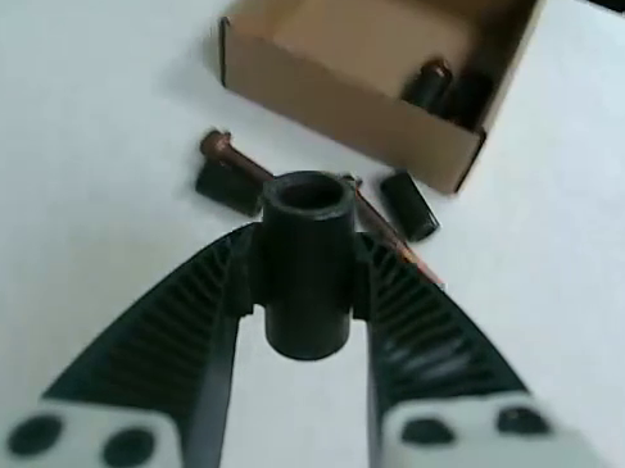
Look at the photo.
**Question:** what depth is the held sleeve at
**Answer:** ~12.2 centimeters

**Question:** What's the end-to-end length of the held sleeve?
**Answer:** ~4.5 centimeters

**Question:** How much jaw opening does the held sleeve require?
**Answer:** ~2.1 centimeters

